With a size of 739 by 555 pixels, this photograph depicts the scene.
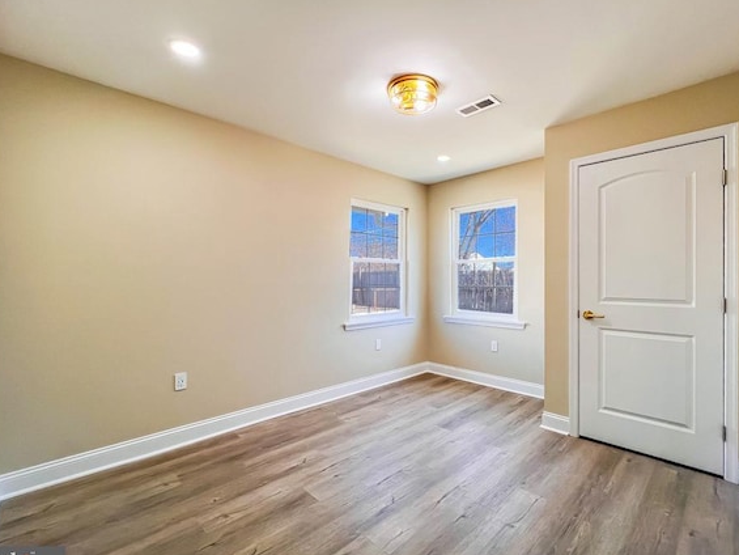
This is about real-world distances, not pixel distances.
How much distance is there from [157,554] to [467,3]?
2.74m

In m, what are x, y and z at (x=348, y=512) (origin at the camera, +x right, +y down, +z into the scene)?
(-0.10, 1.19, 1.90)

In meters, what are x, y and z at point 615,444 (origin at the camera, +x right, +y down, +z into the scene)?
(1.72, 1.16, 2.53)

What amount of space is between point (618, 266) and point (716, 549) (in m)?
1.57

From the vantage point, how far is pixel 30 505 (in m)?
2.00

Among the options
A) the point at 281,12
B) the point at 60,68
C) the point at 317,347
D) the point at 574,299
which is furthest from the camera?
the point at 317,347

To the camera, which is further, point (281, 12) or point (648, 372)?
point (648, 372)

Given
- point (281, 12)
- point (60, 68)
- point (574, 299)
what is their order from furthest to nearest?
point (574, 299)
point (60, 68)
point (281, 12)

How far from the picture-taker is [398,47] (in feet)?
6.11

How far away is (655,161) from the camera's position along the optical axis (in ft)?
7.57

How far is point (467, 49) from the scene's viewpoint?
6.12 ft

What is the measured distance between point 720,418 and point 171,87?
154 inches

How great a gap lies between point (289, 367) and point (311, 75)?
233cm

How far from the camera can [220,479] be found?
223 cm

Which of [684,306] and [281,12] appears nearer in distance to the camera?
[281,12]

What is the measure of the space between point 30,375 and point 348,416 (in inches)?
83.3

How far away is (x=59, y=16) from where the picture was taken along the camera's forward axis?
171 centimetres

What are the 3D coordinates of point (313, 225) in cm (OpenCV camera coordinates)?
(-53, -50, 347)

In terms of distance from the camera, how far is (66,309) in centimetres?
223

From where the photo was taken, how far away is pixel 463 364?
14.1 feet

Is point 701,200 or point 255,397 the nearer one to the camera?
point 701,200

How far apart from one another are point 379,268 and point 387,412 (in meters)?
1.59

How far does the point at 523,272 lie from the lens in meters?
3.79
